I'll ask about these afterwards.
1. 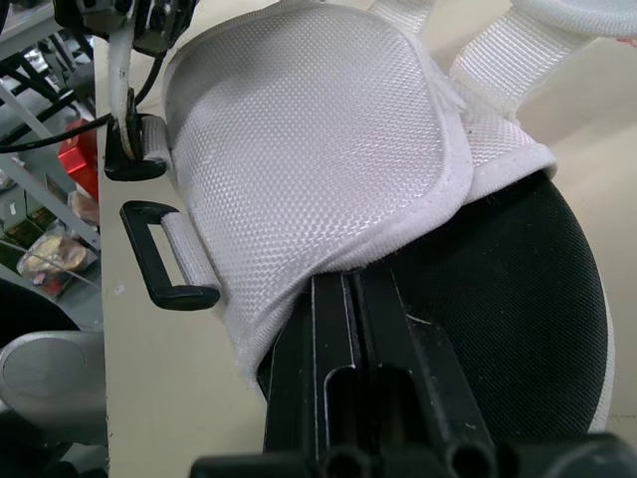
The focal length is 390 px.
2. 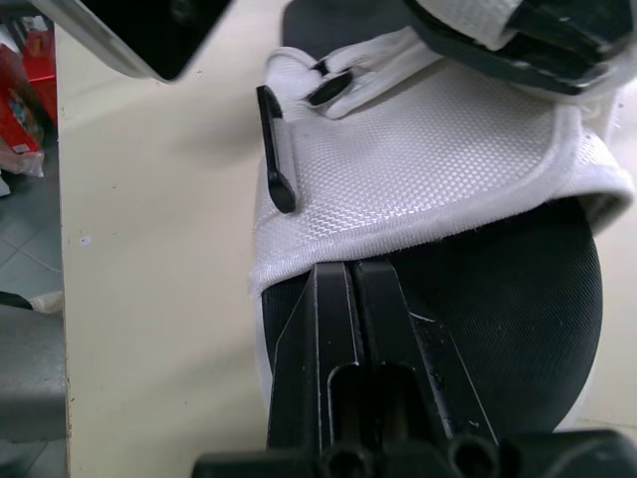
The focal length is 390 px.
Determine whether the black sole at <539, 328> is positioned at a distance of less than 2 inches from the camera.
no

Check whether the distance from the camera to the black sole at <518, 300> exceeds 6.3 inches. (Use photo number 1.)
no

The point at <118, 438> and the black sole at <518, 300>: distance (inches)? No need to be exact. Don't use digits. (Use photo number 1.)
five inches

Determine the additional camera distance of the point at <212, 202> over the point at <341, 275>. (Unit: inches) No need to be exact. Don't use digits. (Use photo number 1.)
one inch

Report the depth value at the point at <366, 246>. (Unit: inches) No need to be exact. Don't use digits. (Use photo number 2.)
four inches

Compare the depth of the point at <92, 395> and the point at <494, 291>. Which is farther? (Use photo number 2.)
the point at <92, 395>

